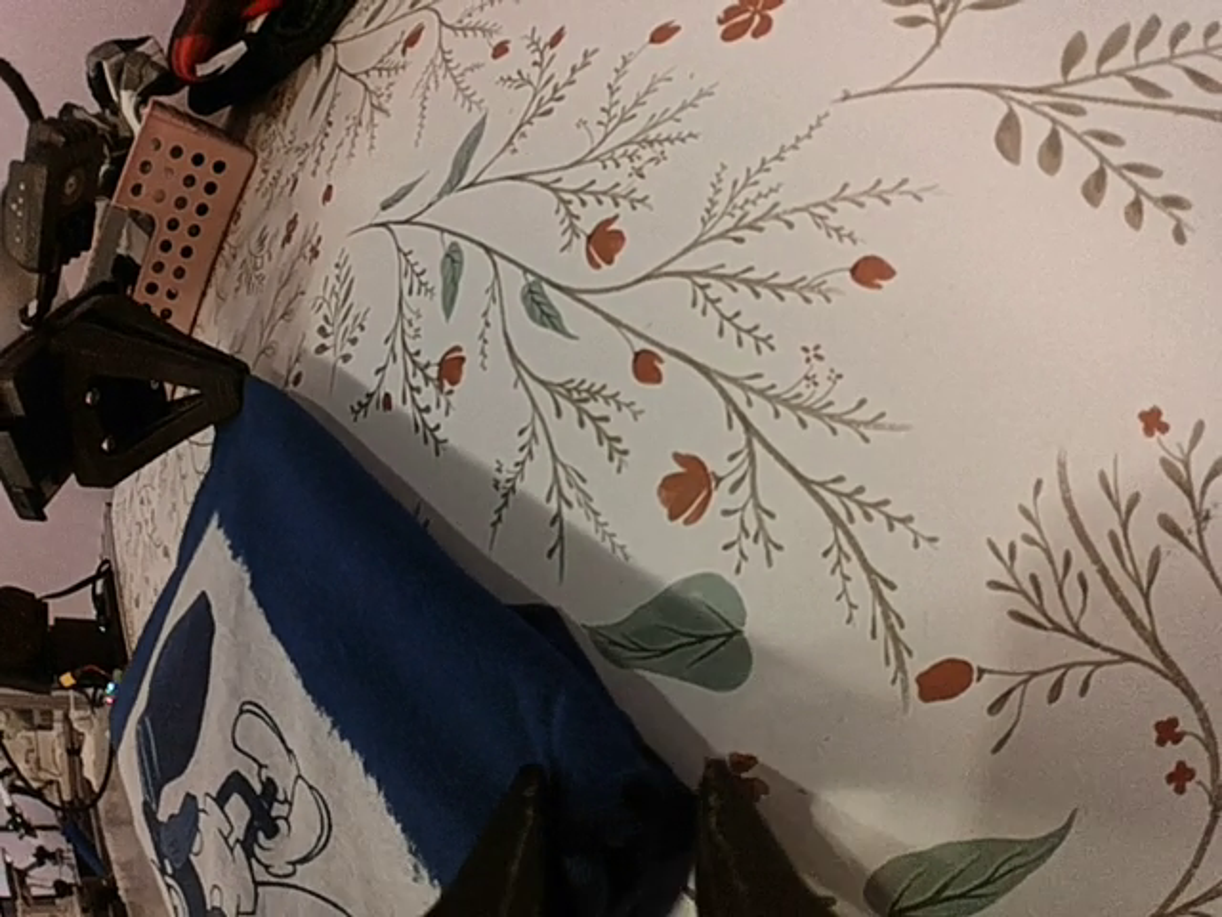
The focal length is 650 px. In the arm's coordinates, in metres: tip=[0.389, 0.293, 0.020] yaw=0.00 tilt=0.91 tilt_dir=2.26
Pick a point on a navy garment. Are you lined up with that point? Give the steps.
Navy garment: at (447, 686)
Spot straight below the gripper: (623, 788)
Offset right in the picture ~ -0.039 m
Offset up in the picture ~ 0.014 m
Picture right, in the arm's axes = (cos(yaw), sin(yaw)) = (cos(0.00), sin(0.00)) = (1.000, 0.000)
Picture up, in the arm's axes = (-sin(yaw), cos(yaw)) = (0.000, 1.000)
Move = offset right * picture right + offset up * picture up = -0.039 * (1.000, 0.000) + 0.014 * (0.000, 1.000) = (-0.039, 0.014) m
New position = tip + move = (0.389, 0.293) + (-0.039, 0.014) = (0.350, 0.307) m
Length of the move = sqrt((-0.039)**2 + 0.014**2) = 0.041 m
Lined up (within 0.02 m)? 0.041 >= 0.02, so no
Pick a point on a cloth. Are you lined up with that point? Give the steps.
Cloth: at (333, 705)
Spot straight below the gripper: (623, 788)
Offset right in the picture ~ -0.079 m
Offset up in the picture ~ 0.004 m
Picture right, in the arm's axes = (cos(yaw), sin(yaw)) = (cos(0.00), sin(0.00)) = (1.000, 0.000)
Picture up, in the arm's axes = (-sin(yaw), cos(yaw)) = (0.000, 1.000)
Move = offset right * picture right + offset up * picture up = -0.079 * (1.000, 0.000) + 0.004 * (0.000, 1.000) = (-0.079, 0.004) m
New position = tip + move = (0.389, 0.293) + (-0.079, 0.004) = (0.310, 0.297) m
Length of the move = sqrt((-0.079)**2 + 0.004**2) = 0.079 m
Lined up (within 0.02 m)? 0.079 >= 0.02, so no
